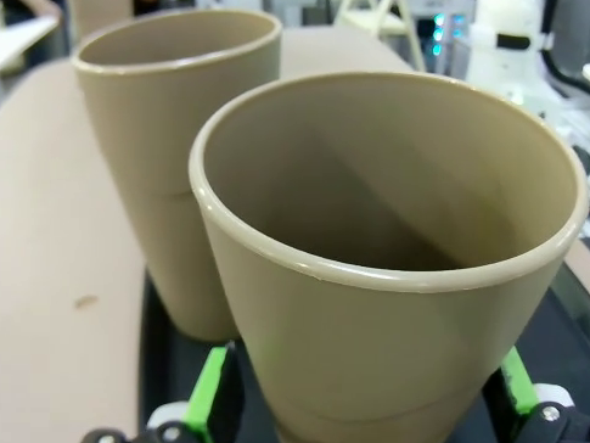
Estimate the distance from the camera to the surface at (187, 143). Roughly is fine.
approx. 6 in
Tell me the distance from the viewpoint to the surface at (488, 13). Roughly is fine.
approx. 22 in
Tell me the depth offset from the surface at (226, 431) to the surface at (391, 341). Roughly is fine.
approx. -2 in
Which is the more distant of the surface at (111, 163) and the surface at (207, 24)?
the surface at (207, 24)
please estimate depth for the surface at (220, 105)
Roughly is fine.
approx. 6 in
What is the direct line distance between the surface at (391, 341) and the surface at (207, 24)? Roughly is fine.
approx. 7 in
